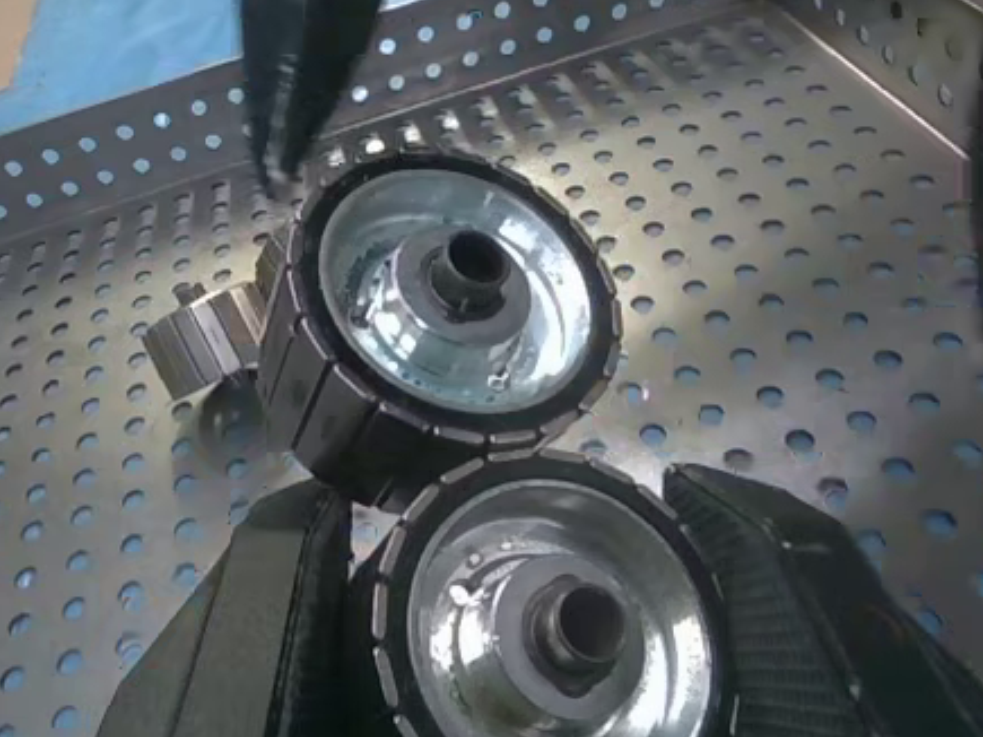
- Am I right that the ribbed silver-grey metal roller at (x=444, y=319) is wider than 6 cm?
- Nope.
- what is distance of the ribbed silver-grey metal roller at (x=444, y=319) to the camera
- Roughly 3.6 in from the viewpoint.
